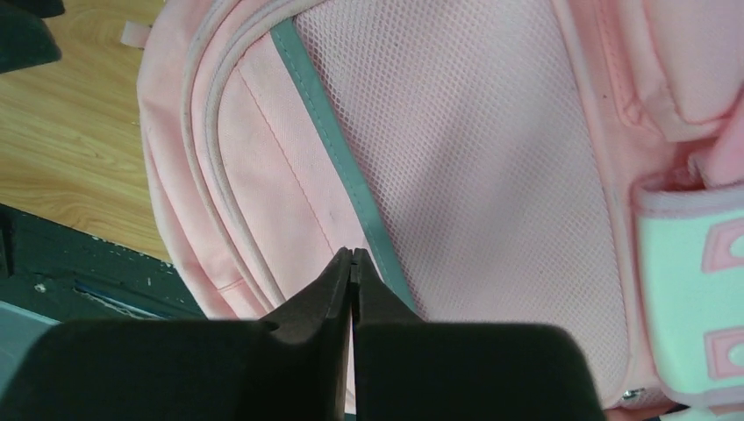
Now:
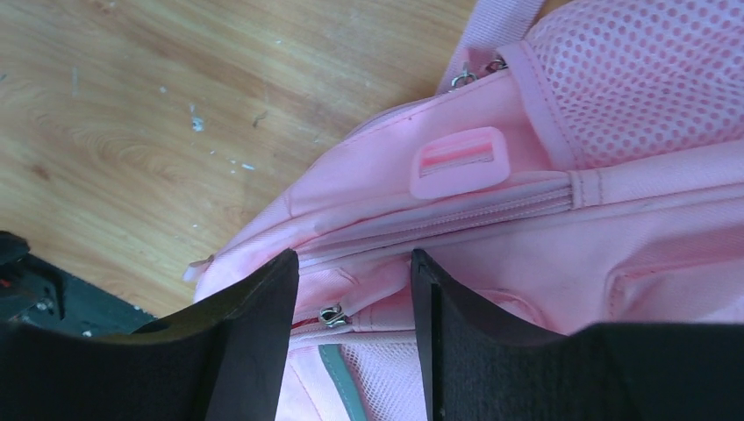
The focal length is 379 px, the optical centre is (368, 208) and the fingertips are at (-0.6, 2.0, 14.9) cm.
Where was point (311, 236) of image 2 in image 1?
out of view
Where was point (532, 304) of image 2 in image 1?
out of view
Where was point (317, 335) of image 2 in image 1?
[265, 12]
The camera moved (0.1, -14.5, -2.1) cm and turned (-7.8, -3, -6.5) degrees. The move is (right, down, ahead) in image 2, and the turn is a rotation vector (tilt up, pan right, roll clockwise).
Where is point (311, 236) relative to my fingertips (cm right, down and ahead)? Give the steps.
Same point in image 1: out of view, so can't triangulate
Depth by eye ~ 16.0 cm
Right of the camera = (x - centre x) * depth / focal length = (311 - 368) * 16.0 / 379 = -2.4 cm
Down from the camera = (y - centre y) * depth / focal length = (236 - 208) * 16.0 / 379 = 1.2 cm
From the fingertips = (right, down, depth) - fingertips = (-2.4, 1.2, 16.0) - (-0.6, 2.0, 14.9) = (-1.8, -0.8, 1.1) cm
Between the fingers? maybe
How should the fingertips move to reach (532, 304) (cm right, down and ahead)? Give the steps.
Same point in image 1: out of view, so can't triangulate
Depth by eye ~ 14.4 cm
Right of the camera = (x - centre x) * depth / focal length = (532 - 368) * 14.4 / 379 = 6.2 cm
Down from the camera = (y - centre y) * depth / focal length = (304 - 208) * 14.4 / 379 = 3.6 cm
From the fingertips = (right, down, depth) - fingertips = (6.2, 3.6, 14.4) - (-0.6, 2.0, 14.9) = (6.8, 1.6, -0.5) cm
Between the fingers? no
